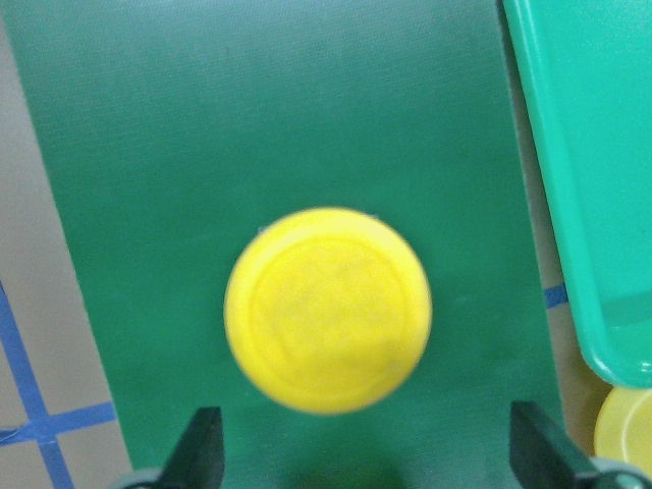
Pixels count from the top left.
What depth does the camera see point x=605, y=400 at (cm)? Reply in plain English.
Point x=605, y=400 is at a depth of 20.7 cm.
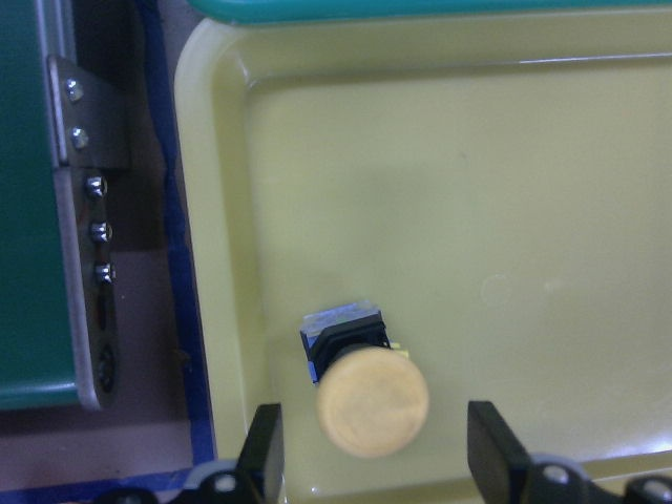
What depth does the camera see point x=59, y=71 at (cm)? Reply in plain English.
Point x=59, y=71 is at a depth of 14.8 cm.
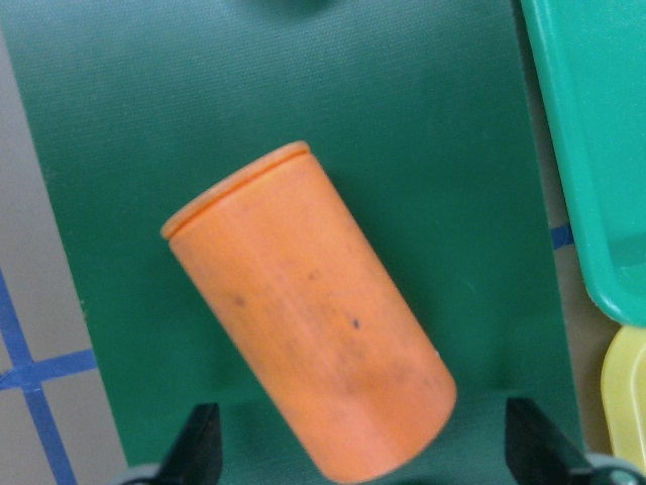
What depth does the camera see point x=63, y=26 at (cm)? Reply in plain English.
Point x=63, y=26 is at a depth of 13.8 cm.
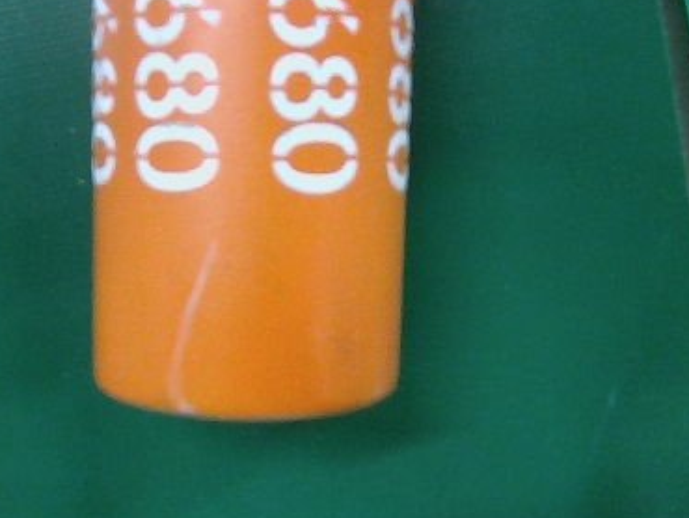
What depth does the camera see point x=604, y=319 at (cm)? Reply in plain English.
Point x=604, y=319 is at a depth of 15.3 cm.
